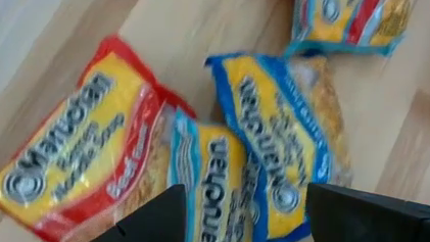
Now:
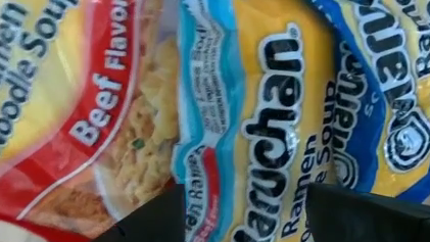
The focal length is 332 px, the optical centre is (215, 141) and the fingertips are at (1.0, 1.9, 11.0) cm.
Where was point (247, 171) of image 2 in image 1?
[201, 206]
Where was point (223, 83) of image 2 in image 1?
[191, 161]
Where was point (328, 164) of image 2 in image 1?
[246, 209]
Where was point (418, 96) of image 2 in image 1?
[286, 175]
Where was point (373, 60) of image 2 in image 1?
[262, 155]
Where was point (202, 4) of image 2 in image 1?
[184, 126]
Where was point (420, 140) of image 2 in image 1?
[291, 198]
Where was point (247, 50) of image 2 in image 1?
[203, 146]
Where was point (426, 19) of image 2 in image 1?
[287, 141]
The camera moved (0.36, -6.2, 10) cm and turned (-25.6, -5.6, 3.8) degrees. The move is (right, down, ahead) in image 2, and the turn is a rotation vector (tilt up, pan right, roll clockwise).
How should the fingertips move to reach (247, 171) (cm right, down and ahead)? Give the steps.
In image 1: (201, 206)
Lens distortion: small
With the camera's turn undone = (201, 206) rotated by (25.6, 5.6, -3.8) degrees = (233, 55)
Shift in y = 55 - 171 = -116 px
Pixels from centre = 55 - 141 = -86 px
Depth = (focal length * move down - pixels from centre * move ahead) / shift = (332 * (-6.2) - (-86) * 10) / (-116) = (-2058.4 - (-860)) / (-116) = -1198.4 / (-116) = 10.3 cm
Right of the camera = (x - centre x) * depth / focal length = (247 - 215) * 10.3 / 332 = 1.0 cm
Down from the camera = (y - centre y) * depth / focal length = (171 - 141) * 10.3 / 332 = 0.9 cm
Offset = (right, down, depth) - fingertips = (1.0, 0.9, 10.3) - (1.0, 1.9, 11.0) = (0.0, -1.0, -0.7) cm
If I closed now, would that point be between the fingertips? maybe
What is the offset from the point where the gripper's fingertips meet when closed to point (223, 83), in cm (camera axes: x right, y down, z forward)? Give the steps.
In image 1: (191, 161)
Lens distortion: small
With the camera's turn undone = (191, 161) rotated by (25.6, 5.6, -3.8) degrees = (220, 7)
Shift in y = 7 - 83 = -76 px
Pixels from centre = 7 - 141 = -134 px
Depth = (focal length * move down - pixels from centre * move ahead) / shift = (332 * (-6.2) - (-134) * 10) / (-76) = (-2058.4 - (-1340)) / (-76) = -718.4 / (-76) = 9.5 cm
Right of the camera = (x - centre x) * depth / focal length = (223 - 215) * 9.5 / 332 = 0.2 cm
Down from the camera = (y - centre y) * depth / focal length = (83 - 141) * 9.5 / 332 = -1.7 cm
Offset = (right, down, depth) - fingertips = (0.2, -1.7, 9.5) - (1.0, 1.9, 11.0) = (-0.8, -3.6, -1.5) cm
If I closed now, would that point be between the fingertips? no
